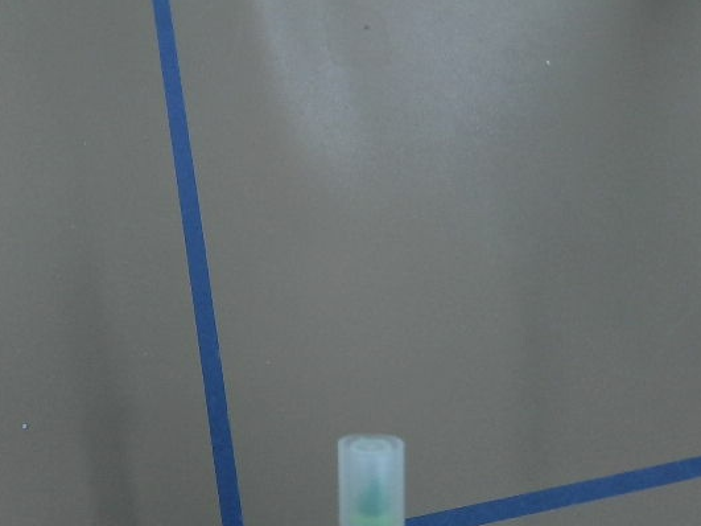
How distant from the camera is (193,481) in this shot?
0.963 ft

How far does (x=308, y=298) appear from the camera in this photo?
0.33 metres

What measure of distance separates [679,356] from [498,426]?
11.2 centimetres

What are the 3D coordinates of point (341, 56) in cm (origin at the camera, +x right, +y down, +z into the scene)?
(-0.6, -12.4, 37.4)

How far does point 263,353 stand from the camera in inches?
12.43

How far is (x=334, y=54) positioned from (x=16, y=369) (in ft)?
0.82

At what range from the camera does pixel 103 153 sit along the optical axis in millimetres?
338

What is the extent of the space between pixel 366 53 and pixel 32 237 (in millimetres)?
218

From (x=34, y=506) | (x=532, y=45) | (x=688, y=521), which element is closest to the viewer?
(x=34, y=506)

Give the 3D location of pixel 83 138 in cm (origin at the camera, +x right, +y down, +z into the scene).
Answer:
(-14.9, -7.0, 33.9)

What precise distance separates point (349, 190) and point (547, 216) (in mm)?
115

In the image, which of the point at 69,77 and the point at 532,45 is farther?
the point at 532,45

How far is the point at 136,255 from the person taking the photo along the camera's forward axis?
12.72 inches

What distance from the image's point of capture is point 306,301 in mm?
327

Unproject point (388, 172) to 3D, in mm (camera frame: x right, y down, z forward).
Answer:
(22, -52, 355)

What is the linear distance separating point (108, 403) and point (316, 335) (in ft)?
0.36

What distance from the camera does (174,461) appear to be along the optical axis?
0.29 m

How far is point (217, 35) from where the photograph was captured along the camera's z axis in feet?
1.21

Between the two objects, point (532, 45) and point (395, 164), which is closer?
point (395, 164)

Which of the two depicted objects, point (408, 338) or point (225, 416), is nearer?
point (225, 416)

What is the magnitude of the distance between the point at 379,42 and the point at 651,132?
0.573 feet

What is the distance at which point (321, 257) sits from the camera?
0.34 m

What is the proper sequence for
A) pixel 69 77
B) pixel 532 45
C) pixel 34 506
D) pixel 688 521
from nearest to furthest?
pixel 34 506
pixel 688 521
pixel 69 77
pixel 532 45
